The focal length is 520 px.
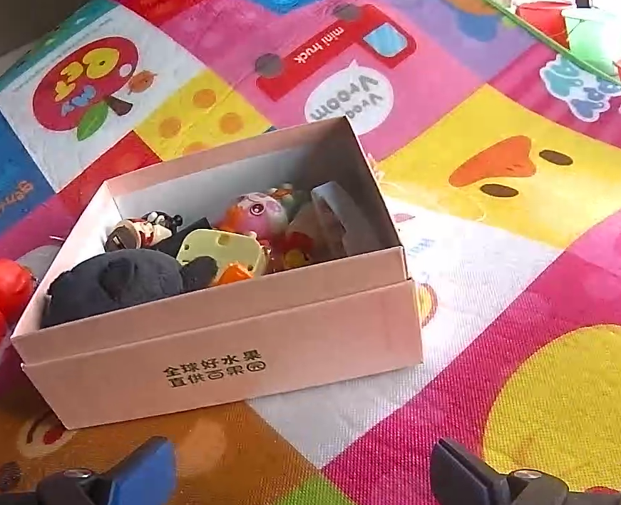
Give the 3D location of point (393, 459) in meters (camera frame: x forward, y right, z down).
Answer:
(0.210, 0.035, 0.086)

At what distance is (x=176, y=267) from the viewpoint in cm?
27.8

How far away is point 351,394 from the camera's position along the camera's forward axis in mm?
247

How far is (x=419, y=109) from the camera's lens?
1.595 ft

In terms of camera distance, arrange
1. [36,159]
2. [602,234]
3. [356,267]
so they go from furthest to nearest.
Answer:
[36,159]
[602,234]
[356,267]

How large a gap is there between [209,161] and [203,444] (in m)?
0.22

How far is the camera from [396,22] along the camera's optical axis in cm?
51.7

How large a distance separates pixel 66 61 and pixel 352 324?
1.649 feet

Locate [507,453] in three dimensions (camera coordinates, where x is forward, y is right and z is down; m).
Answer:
(0.199, 0.083, 0.081)

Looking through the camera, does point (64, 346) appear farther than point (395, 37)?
No

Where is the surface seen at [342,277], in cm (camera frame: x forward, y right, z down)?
(22.5, 1.4, 1.1)

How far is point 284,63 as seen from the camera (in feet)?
1.64

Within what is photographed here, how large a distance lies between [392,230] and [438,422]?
88 millimetres

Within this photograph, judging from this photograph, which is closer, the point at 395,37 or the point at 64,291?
the point at 64,291

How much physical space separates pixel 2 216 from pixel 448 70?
1.507 feet

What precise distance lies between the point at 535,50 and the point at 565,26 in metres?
2.27

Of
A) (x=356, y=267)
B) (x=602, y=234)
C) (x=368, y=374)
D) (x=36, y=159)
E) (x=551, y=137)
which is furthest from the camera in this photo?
(x=36, y=159)

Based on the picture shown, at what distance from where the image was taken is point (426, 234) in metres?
0.35

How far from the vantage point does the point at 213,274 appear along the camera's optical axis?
289 mm

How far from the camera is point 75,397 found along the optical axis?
250mm

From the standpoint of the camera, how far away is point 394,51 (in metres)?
0.51

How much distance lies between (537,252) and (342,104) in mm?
258

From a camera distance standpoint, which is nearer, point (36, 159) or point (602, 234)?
point (602, 234)
